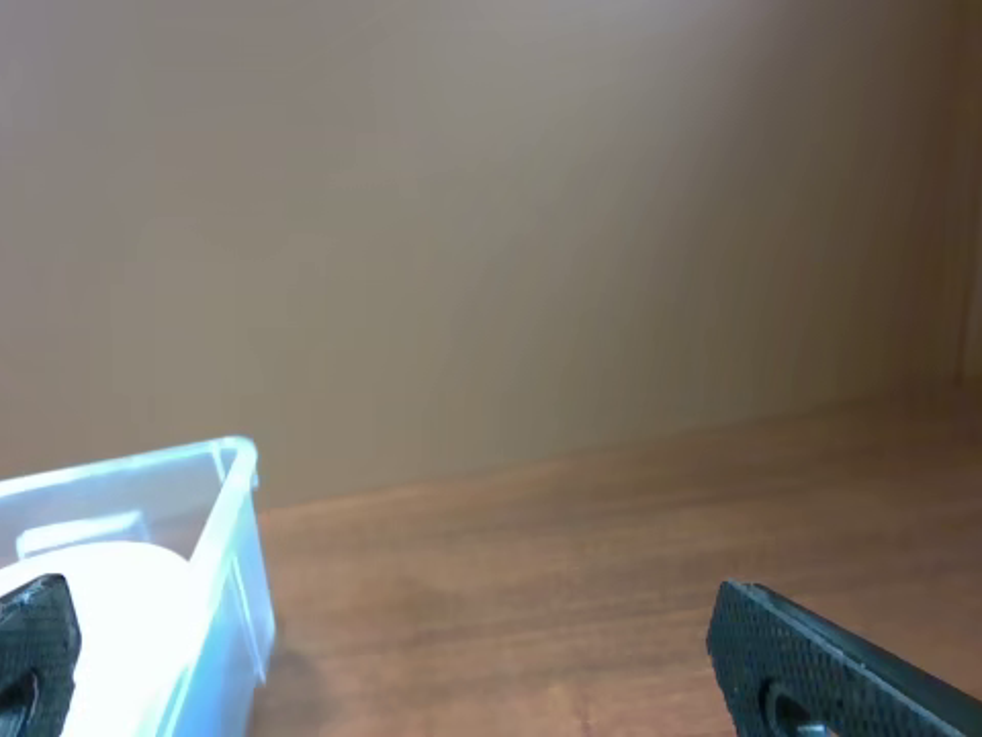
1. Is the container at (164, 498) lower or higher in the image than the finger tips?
higher
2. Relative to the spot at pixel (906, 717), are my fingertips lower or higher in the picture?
higher
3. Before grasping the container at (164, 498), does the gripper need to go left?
yes
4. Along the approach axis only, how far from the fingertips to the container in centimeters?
about 31.0 cm
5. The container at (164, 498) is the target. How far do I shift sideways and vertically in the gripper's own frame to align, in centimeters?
17.5 cm left, 20.5 cm down
